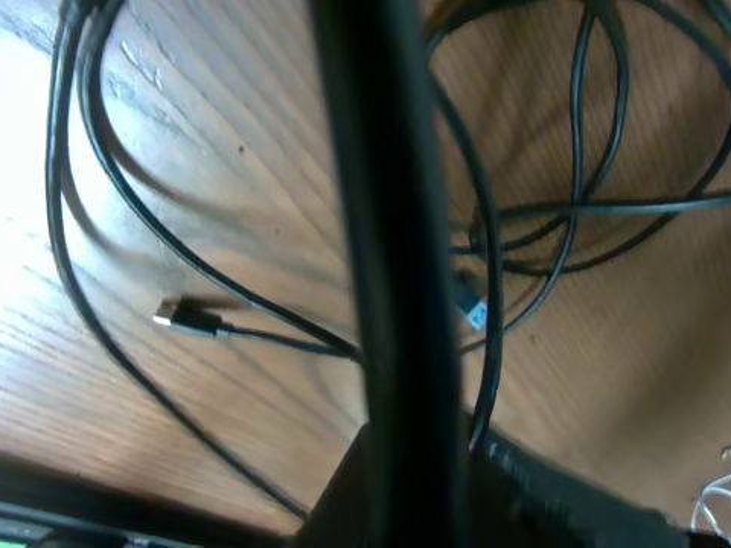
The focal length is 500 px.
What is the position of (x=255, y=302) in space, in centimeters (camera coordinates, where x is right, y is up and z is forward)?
(-5.0, -1.3, 23.2)

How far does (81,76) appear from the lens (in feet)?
0.537

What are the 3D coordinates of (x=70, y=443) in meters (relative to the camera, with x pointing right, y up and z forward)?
(-0.157, -0.091, 0.274)

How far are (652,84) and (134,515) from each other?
1.224ft

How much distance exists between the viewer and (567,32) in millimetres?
180

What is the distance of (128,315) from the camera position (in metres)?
0.227

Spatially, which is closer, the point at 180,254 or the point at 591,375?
the point at 180,254

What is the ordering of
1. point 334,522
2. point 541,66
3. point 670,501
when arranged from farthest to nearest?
point 670,501, point 541,66, point 334,522

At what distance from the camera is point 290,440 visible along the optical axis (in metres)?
0.311

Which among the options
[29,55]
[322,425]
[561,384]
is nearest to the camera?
[29,55]

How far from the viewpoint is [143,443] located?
0.286 metres

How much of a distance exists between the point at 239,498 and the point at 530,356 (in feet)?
0.715

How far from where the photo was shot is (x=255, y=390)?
0.276 metres

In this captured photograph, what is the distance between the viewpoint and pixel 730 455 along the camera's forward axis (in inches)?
19.32

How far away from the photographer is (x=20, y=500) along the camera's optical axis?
0.922 ft

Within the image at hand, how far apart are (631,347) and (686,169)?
138 mm

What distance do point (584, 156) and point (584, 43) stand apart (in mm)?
51

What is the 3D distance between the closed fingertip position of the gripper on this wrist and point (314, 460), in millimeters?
256

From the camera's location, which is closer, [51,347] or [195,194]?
[195,194]

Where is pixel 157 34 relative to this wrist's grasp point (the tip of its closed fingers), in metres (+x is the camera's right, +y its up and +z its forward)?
(-0.071, 0.109, 0.064)

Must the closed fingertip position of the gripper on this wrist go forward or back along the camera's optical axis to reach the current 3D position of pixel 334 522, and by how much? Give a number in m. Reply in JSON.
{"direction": "back", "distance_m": 0.034}

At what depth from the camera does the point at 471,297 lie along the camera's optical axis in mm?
250

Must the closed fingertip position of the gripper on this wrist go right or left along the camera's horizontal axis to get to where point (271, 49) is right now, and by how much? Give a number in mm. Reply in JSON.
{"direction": "left", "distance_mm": 37}

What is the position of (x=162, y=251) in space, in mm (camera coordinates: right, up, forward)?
(-83, 9, 210)

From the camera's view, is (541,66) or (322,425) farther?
(322,425)

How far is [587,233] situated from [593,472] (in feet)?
0.976

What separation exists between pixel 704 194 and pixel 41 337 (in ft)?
1.075
